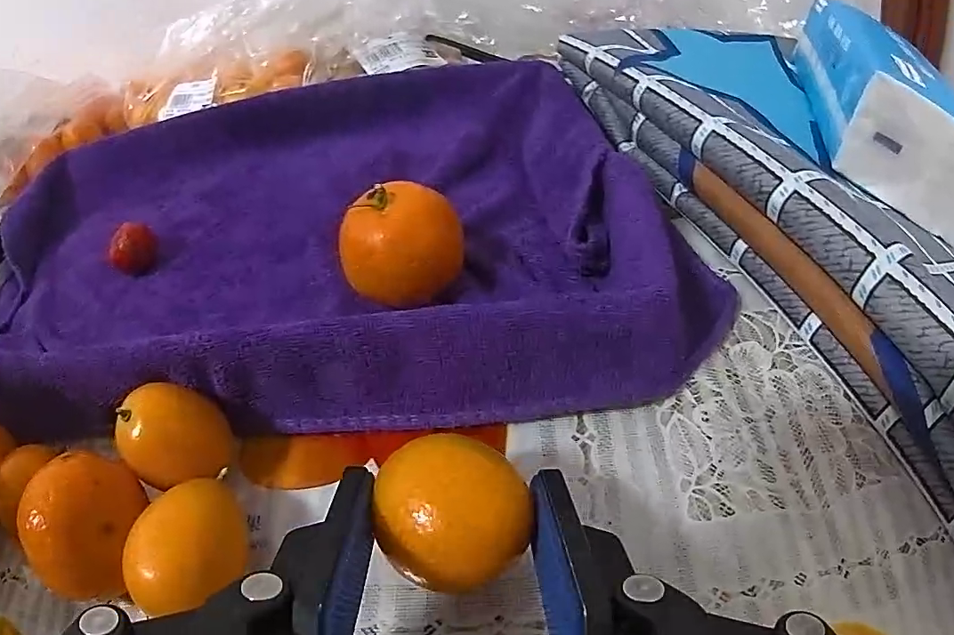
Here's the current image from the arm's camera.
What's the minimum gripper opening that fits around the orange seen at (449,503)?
31 mm

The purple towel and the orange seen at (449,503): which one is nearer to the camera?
the orange

